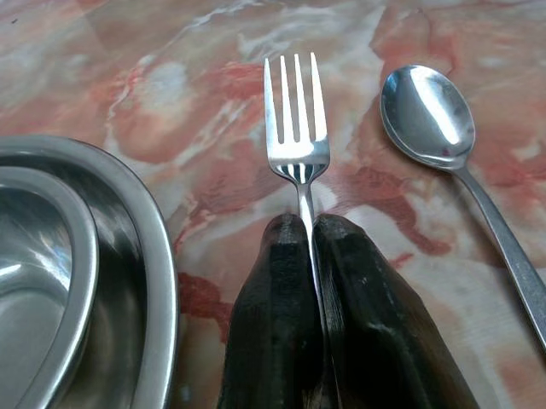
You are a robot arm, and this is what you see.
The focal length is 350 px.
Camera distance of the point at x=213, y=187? 167 mm
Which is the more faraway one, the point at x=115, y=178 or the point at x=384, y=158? the point at x=384, y=158
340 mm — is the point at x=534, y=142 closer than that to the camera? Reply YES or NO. YES
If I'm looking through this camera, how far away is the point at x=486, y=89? 182 mm
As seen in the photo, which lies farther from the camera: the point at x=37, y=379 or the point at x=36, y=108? the point at x=36, y=108
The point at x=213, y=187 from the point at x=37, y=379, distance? 103 mm
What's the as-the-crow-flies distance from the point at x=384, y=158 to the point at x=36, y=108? 236 mm
